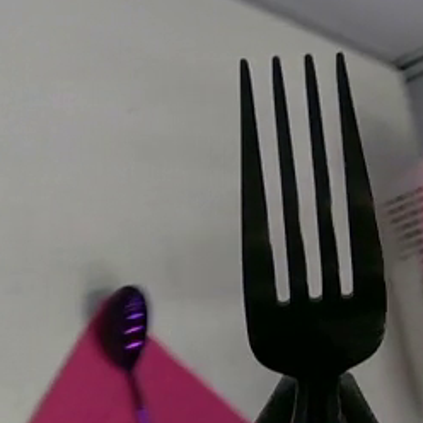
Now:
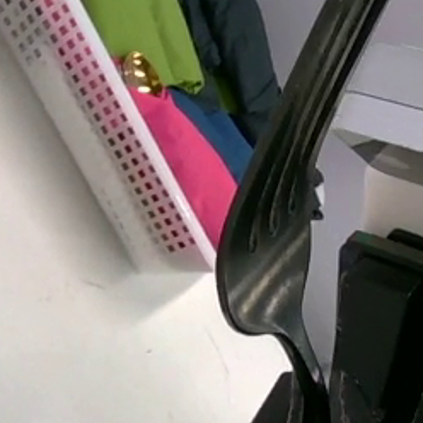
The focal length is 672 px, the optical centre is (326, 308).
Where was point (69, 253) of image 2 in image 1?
[390, 400]
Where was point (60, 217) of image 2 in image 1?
[389, 372]
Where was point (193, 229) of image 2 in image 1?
out of view
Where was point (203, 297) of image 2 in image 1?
out of view
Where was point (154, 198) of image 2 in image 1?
out of view
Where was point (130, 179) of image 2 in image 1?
out of view
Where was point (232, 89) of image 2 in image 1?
out of view
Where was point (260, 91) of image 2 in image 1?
out of view
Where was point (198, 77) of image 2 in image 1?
out of view
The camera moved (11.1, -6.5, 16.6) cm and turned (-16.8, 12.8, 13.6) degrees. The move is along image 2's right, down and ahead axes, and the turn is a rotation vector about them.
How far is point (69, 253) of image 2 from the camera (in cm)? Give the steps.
Same point in image 1: (390, 400)
Lens distortion: small
Corrected for the turn = (390, 400) rotated by (16.8, -12.8, -13.6) degrees = (236, 203)
Shift in x = 236 - 69 = 167 px
Pixels from centre = 236 - 326 = -90 px
Depth = (focal length * move right - pixels from centre * move ahead) / shift = (672 * 11.1 - (-90) * 16.6) / 167 = (7459.2 - (-1494)) / 167 = 8953.2 / 167 = 53.6 cm
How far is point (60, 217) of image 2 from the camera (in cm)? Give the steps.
Same point in image 1: (389, 372)
Lens distortion: small
Corrected for the turn = (389, 372) rotated by (16.8, -12.8, -13.6) degrees = (228, 175)
Shift in x = 228 - 60 = 168 px
Pixels from centre = 228 - 326 = -98 px
Depth = (focal length * move right - pixels from centre * move ahead) / shift = (672 * 11.1 - (-98) * 16.6) / 168 = (7459.2 - (-1626.8)) / 168 = 9086 / 168 = 54.1 cm
